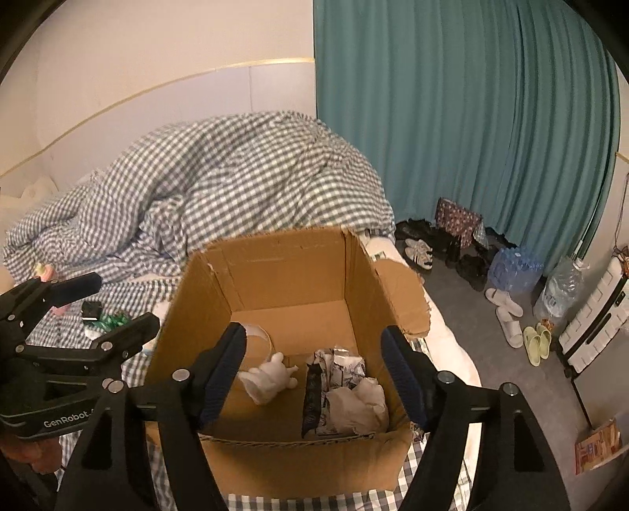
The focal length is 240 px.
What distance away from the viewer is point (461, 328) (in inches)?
41.48

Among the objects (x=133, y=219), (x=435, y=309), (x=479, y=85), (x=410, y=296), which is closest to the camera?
(x=410, y=296)

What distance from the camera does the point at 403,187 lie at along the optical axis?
1536mm

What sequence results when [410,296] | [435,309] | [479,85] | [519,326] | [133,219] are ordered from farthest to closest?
[479,85]
[519,326]
[133,219]
[435,309]
[410,296]

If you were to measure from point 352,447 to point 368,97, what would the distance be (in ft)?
4.852

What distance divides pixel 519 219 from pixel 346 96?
1645 millimetres

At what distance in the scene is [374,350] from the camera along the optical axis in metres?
0.270

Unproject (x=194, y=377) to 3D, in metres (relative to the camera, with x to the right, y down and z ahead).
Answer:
(-0.047, 0.044, 0.079)

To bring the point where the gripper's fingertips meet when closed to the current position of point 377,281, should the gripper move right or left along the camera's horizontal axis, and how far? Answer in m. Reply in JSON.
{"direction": "right", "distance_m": 0.066}

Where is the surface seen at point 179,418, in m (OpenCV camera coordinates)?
(-0.044, 0.050, 0.058)

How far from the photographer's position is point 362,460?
127 millimetres

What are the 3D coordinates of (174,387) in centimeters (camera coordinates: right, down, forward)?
(-5.2, 4.6, 7.1)

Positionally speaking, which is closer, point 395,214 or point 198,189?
point 198,189

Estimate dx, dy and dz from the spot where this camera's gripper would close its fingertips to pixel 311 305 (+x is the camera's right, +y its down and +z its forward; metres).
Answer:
(-0.007, 0.037, 0.296)

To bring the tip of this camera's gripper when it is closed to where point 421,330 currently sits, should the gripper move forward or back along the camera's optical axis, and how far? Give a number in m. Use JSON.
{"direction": "forward", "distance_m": 0.065}

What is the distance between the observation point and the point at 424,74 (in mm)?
1029

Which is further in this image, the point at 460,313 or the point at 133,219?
the point at 460,313

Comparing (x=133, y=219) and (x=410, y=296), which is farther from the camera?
(x=133, y=219)

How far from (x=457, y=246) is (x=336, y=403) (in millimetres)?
1547

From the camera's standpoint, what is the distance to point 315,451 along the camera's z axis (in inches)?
4.95

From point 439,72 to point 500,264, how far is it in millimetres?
1281

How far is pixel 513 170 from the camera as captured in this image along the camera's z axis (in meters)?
1.363

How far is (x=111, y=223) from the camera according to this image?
0.431 meters

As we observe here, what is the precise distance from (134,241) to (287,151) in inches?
17.37

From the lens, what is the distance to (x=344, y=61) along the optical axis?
96.8cm

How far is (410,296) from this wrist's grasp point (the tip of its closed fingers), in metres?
0.136

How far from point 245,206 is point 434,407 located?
0.453 metres
